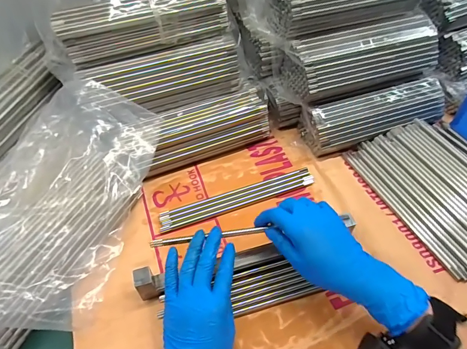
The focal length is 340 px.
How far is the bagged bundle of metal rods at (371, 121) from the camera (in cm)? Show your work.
Endpoints: (302, 136), (444, 92)
True size ≈ 24.5 cm
Size in the image = sqrt((444 - 302)^2 + (136 - 92)^2) = 149 px
Distance from the camera = focal length * true size / size in the image = 340 * 24.5 / 149 = 55.9 cm
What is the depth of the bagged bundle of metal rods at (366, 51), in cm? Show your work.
Endpoints: (276, 75), (437, 35)
True size ≈ 26.6 cm
Size in the image = sqrt((437 - 276)^2 + (75 - 35)^2) = 166 px
Distance from the camera = focal length * true size / size in the image = 340 * 26.6 / 166 = 54.5 cm
